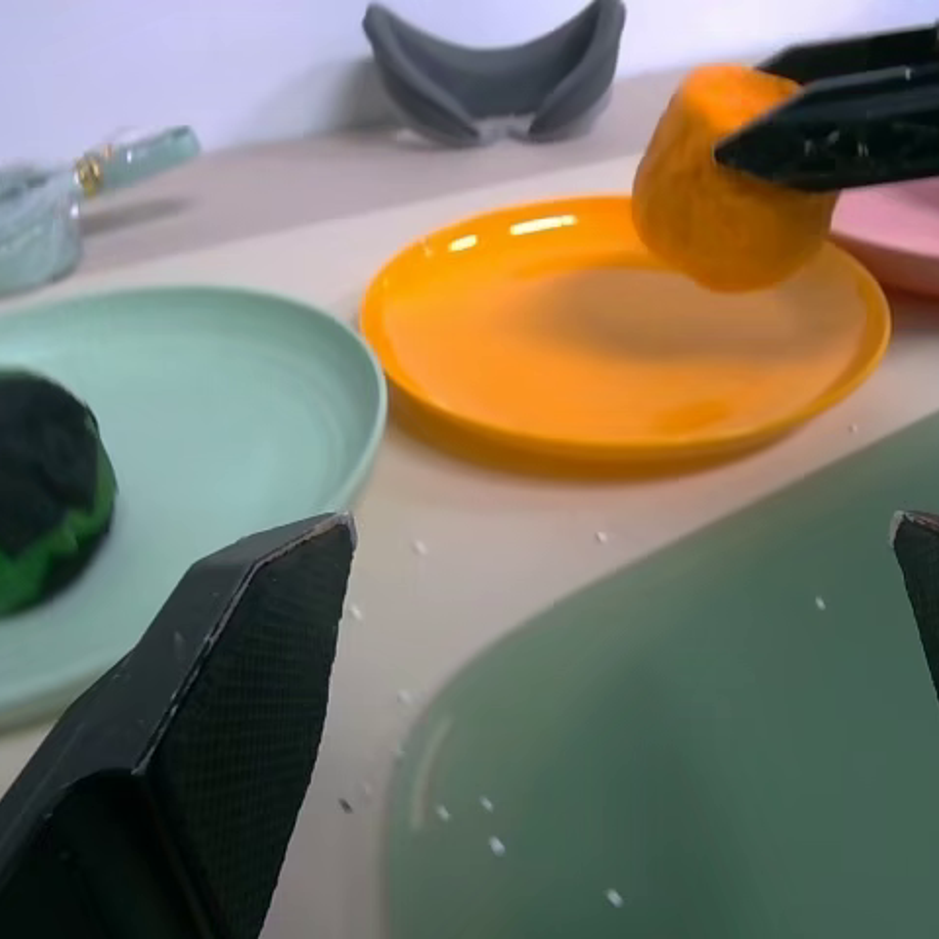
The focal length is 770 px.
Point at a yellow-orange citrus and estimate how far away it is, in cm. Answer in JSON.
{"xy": [724, 177], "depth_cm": 22.8}
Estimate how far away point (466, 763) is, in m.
0.158
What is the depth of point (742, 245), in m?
0.242
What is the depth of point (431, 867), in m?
0.141
